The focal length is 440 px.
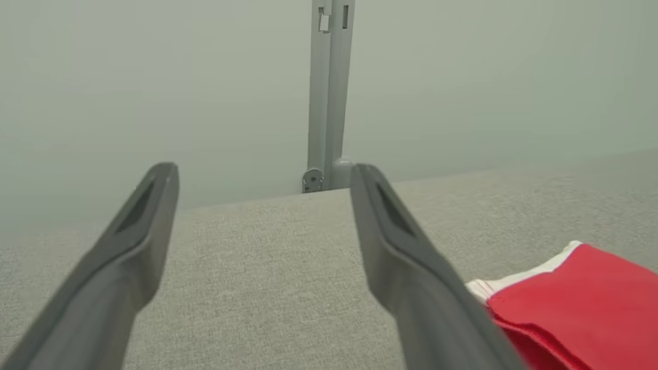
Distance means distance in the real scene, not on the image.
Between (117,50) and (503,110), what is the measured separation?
0.663 meters

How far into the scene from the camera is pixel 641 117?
0.954 meters

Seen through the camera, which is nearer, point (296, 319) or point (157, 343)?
point (157, 343)

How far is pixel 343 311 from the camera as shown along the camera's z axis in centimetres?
28.8

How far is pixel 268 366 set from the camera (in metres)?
0.246

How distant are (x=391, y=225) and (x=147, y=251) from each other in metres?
0.049

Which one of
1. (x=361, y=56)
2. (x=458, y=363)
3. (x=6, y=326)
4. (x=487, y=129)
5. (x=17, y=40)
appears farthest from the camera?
(x=487, y=129)

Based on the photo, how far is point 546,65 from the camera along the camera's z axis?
0.815 metres

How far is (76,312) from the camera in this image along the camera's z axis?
0.061m

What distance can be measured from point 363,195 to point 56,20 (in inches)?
22.76

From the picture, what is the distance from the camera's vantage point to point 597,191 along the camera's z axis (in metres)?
0.466

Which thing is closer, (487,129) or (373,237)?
(373,237)

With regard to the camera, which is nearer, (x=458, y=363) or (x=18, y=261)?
(x=458, y=363)

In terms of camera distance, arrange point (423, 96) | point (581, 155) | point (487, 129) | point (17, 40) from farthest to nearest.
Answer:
point (581, 155) → point (487, 129) → point (423, 96) → point (17, 40)

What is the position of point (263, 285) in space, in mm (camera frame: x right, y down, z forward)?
(-45, 69, 302)

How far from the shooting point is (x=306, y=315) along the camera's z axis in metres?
0.282

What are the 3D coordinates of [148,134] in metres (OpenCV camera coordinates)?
(-0.268, -0.075, 0.616)

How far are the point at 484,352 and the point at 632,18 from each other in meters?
0.964

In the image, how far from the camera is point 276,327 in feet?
0.888

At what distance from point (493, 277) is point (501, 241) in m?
0.052

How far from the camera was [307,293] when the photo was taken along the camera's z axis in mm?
297

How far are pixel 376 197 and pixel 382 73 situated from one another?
649mm

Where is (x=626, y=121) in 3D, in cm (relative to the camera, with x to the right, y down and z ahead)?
(57.8, -12.8, 94.5)
